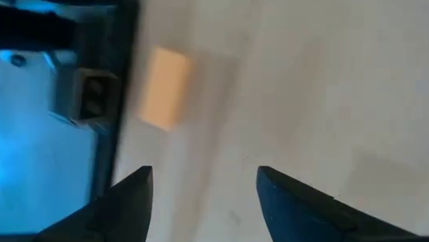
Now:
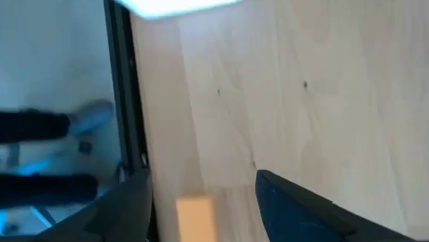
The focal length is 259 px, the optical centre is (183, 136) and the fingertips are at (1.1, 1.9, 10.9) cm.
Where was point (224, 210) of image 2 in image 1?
[198, 75]
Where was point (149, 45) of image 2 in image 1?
out of view
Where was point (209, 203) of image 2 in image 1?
[185, 62]
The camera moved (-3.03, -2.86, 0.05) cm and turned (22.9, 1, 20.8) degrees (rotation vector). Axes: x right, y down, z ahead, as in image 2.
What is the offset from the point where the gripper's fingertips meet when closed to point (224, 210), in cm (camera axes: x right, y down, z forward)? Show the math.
In image 1: (198, 75)
Lens distortion: small
Corrected for the turn = (198, 75) rotated by (-22.9, -1, -20.8) degrees = (190, 177)
Shift in x = 190 − 224 = -34 px
Pixels from centre = 190 − 183 = 7 px
Depth = (focal length × move right − pixels from centre × move ahead) ÷ shift = (259 × (-3.03) − 7 × 0.05) ÷ (-34) = (-784.77 − 0.35) ÷ (-34) = -785.12 ÷ (-34) = 23.1 cm
Right of the camera = (x − centre x) × depth ÷ focal length = (224 − 183) × 23.1 ÷ 259 = 3.7 cm
Down from the camera = (y − centre y) × depth ÷ focal length = (210 − 136) × 23.1 ÷ 259 = 6.6 cm
Offset = (right, down, depth) − fingertips = (3.7, 6.6, 23.1) − (1.1, 1.9, 10.9) = (2.6, 4.7, 12.2) cm
Would the fingertips close on that exact spot? no
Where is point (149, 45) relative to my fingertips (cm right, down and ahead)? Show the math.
In image 1: out of view, so can't triangulate
Depth by eye ≈ 26.2 cm
Right of the camera = (x − centre x) × depth ÷ focal length = (149 − 183) × 26.2 ÷ 259 = -3.4 cm
Down from the camera = (y − centre y) × depth ÷ focal length = (45 − 136) × 26.2 ÷ 259 = -9.2 cm
Offset = (right, down, depth) − fingertips = (-3.4, -9.2, 26.2) − (1.1, 1.9, 10.9) = (-4.5, -11.1, 15.3) cm
Would the fingertips close on that exact spot? no
